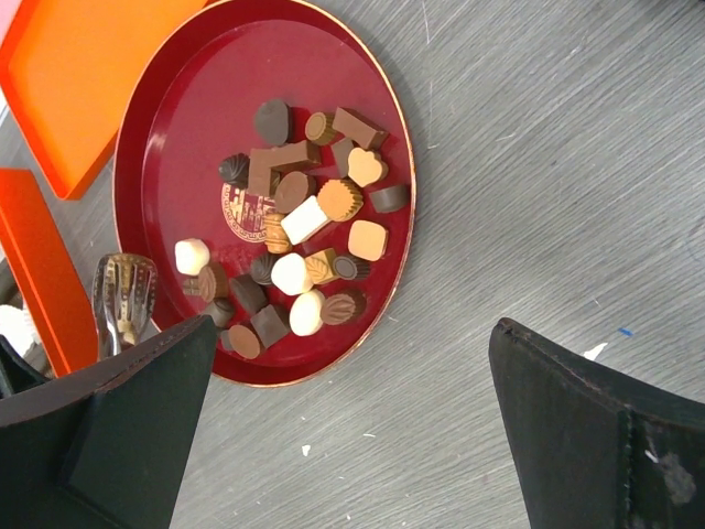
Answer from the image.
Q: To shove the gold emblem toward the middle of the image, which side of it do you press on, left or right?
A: Left
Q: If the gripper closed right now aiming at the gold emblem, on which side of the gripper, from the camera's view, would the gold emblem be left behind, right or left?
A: Left
